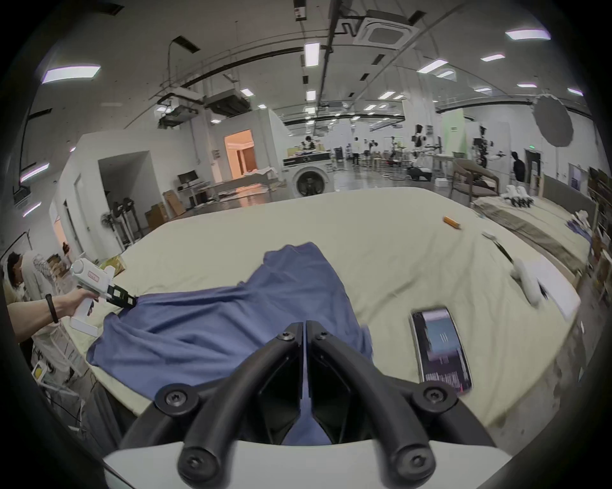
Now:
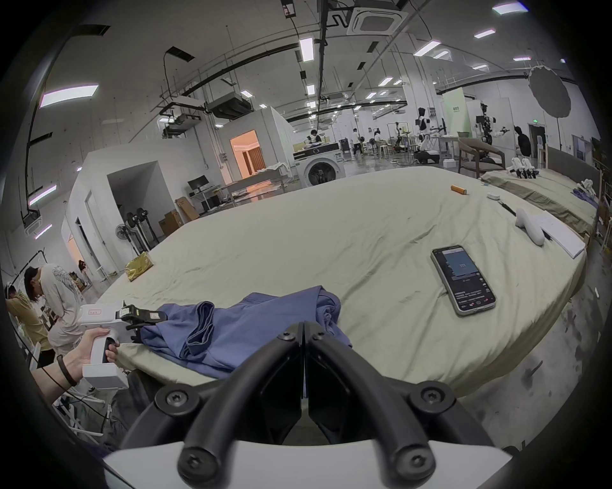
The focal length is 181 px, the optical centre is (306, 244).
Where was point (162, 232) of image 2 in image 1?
[147, 224]
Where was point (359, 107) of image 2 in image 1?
[357, 117]
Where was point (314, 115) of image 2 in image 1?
[311, 120]
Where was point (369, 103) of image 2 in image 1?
[367, 114]
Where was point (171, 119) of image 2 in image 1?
[168, 110]
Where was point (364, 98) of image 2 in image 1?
[363, 109]
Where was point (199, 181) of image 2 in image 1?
[189, 175]
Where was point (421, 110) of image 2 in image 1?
[418, 127]
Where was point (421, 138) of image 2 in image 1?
[415, 154]
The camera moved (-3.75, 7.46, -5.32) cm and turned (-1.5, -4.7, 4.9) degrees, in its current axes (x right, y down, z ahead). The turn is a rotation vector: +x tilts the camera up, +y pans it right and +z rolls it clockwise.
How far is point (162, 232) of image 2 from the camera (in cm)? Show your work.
In image 1: (147, 224)
Lens distortion: too large to triangulate
Depth ≈ 497.9 cm
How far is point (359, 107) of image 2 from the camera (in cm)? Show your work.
In image 1: (357, 117)
Lens distortion: too large to triangulate
Depth ≈ 624.5 cm
